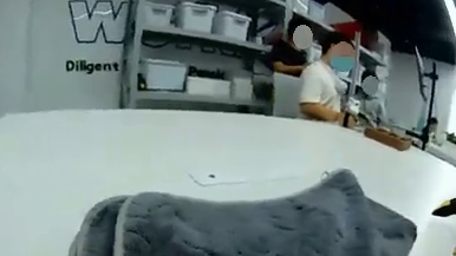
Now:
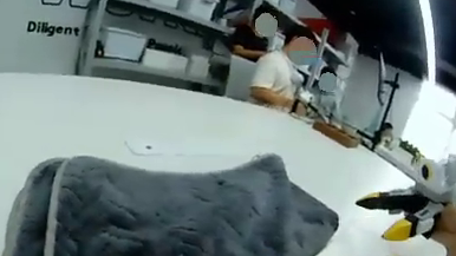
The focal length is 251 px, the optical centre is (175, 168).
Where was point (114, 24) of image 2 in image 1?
[152, 55]
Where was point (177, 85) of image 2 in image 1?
[225, 109]
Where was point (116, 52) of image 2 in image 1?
[158, 83]
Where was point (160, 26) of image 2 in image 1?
[197, 52]
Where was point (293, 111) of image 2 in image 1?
[345, 124]
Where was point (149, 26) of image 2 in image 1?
[187, 54]
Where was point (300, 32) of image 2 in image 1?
[336, 39]
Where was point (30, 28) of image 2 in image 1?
[68, 68]
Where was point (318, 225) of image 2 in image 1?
[398, 240]
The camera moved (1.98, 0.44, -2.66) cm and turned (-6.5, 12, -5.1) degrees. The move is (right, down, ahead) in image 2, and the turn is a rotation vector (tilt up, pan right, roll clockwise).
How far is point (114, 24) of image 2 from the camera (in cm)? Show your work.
Same point in image 1: (152, 55)
Lens distortion: too large to triangulate
Depth ≈ 217.3 cm
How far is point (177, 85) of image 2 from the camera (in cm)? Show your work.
Same point in image 1: (225, 109)
Lens distortion: small
With the camera's turn undone = (225, 109) rotated by (6.5, -12, 5.1) degrees = (179, 82)
Disparity in y = 82 − 85 = -3 px, too small to triangulate
Depth ≈ 280.2 cm
